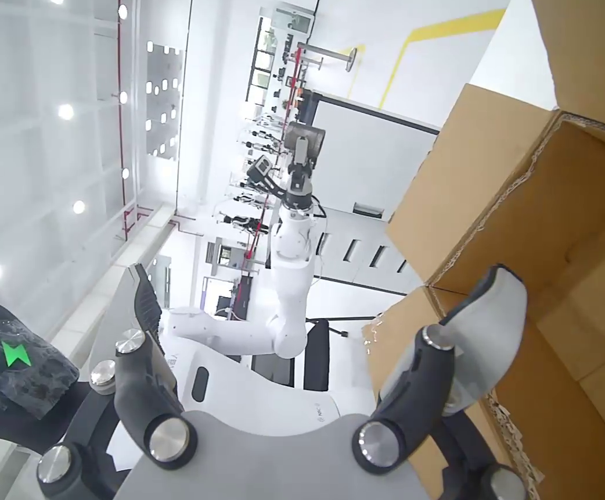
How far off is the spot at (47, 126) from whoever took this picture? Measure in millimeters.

2913 mm

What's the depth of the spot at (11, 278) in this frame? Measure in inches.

118.2 in

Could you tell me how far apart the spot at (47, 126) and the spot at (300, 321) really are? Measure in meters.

3.963 m

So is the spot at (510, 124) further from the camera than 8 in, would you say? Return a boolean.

True

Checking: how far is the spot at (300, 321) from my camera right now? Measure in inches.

31.1 in

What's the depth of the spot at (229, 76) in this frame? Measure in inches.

181.9 in

